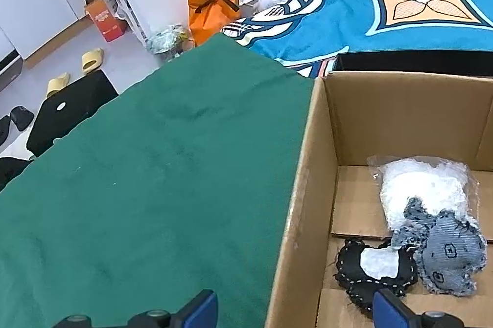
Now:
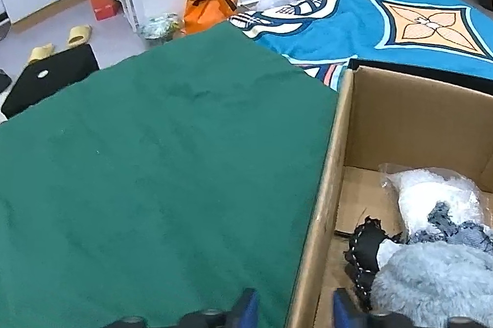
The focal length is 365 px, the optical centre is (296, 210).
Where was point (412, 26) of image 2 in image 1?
[402, 4]
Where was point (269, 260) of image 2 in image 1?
[271, 268]
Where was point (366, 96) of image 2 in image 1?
[341, 99]
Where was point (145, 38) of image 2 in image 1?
[155, 53]
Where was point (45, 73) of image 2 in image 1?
[63, 105]
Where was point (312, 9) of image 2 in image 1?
[300, 5]
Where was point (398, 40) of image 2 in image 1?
[389, 22]
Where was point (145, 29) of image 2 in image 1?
[153, 44]
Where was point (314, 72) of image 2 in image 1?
[307, 71]
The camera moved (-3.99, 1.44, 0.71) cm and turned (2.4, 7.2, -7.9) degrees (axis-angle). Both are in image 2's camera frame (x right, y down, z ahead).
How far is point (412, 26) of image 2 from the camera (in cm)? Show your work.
Match in image 1: (402, 4)
Lens distortion: too large to triangulate
Depth by eye ≈ 46.4 cm
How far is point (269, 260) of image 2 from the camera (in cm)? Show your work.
Match in image 1: (271, 268)
Lens distortion: small
With the camera's turn undone = (271, 268) rotated by (-2.4, -7.2, 7.9) degrees = (215, 278)
Parallax in x = 215 − 269 = -54 px
Pixels from centre = 215 − 296 = -81 px
Depth = (focal length × move right − pixels from centre × move ahead) / parallax = (365 × (-3.99) − (-81) × 0.71) / (-54) = (-1456.35 − (-57.51)) / (-54) = -1398.84 / (-54) = 25.9 cm
